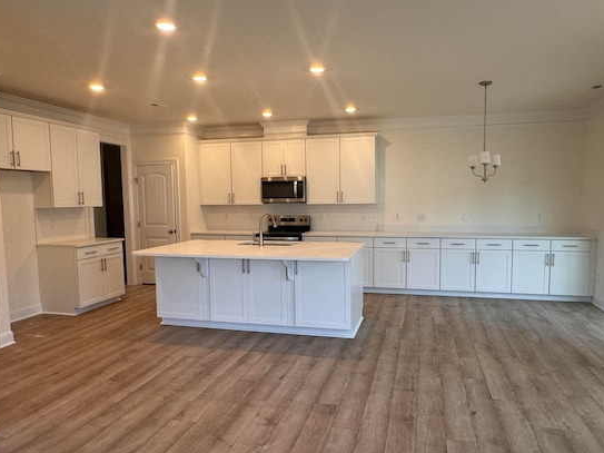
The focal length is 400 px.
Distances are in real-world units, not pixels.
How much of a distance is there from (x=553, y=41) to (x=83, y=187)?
5455 mm

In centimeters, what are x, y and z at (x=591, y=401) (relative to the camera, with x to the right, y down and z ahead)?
(199, 120, 264)

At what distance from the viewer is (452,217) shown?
6.02 meters

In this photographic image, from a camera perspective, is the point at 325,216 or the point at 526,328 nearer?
the point at 526,328

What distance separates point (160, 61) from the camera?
3.59 meters

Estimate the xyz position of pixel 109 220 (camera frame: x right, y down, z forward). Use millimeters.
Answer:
(-3359, -93, 7216)

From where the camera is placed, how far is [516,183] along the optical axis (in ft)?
18.8

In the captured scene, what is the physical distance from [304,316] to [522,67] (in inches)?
124

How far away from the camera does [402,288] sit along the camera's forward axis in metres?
5.73

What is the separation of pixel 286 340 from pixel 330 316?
51cm

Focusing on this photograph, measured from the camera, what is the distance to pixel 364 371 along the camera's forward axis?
3.22 metres

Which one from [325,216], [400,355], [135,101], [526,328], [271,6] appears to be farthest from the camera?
[325,216]

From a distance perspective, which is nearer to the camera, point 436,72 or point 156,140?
point 436,72

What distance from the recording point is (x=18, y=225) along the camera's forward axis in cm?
490

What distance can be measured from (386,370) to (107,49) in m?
3.43

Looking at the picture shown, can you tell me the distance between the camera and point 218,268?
4.26 meters

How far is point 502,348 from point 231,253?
273 centimetres

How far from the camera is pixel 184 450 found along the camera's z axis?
7.46ft

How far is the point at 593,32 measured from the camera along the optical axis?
2.81 metres

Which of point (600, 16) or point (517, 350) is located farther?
point (517, 350)

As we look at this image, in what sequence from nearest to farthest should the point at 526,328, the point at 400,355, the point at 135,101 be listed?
the point at 400,355, the point at 526,328, the point at 135,101

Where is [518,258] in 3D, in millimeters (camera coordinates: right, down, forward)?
(2925, 436, 5227)

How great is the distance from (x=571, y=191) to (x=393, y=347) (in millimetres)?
3866
